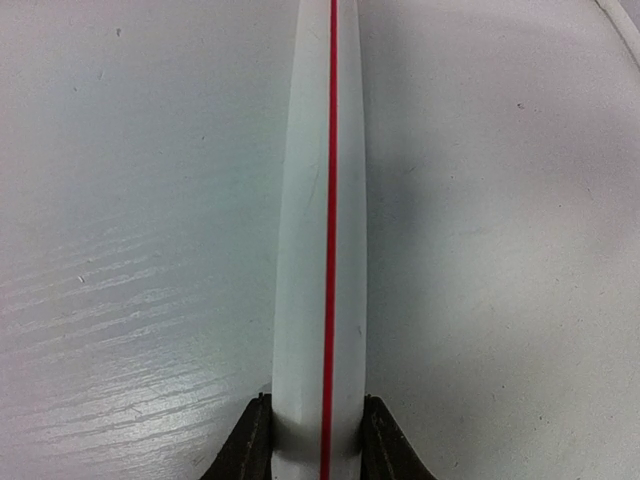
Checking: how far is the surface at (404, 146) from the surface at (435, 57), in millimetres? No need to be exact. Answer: Roughly 66 millimetres.
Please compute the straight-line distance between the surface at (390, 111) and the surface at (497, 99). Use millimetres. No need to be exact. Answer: Roughly 69 millimetres.
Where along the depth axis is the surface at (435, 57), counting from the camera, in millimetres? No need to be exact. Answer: Roughly 153 millimetres.
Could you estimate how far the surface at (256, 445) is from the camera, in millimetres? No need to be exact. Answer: Roughly 69 millimetres.
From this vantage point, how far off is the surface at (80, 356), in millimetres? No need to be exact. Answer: Roughly 92 millimetres.
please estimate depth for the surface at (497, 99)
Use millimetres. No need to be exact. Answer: Roughly 152 millimetres.
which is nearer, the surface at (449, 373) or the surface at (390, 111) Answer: The surface at (449, 373).
